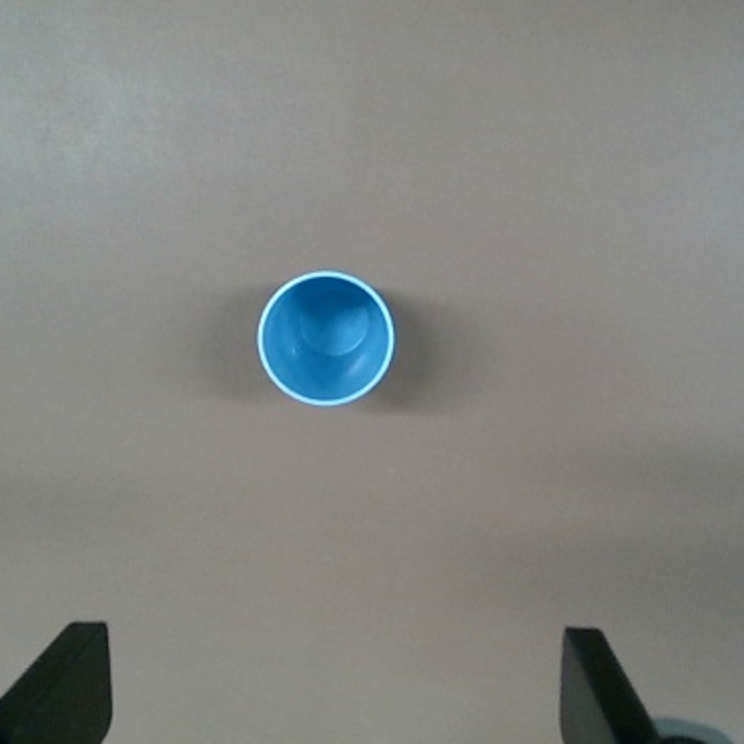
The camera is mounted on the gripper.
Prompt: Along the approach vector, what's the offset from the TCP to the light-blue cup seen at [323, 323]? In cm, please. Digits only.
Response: 39.9

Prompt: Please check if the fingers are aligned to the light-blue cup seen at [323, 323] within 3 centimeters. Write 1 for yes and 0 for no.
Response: 0

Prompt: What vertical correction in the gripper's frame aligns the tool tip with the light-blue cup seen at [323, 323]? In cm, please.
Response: 4.1 up

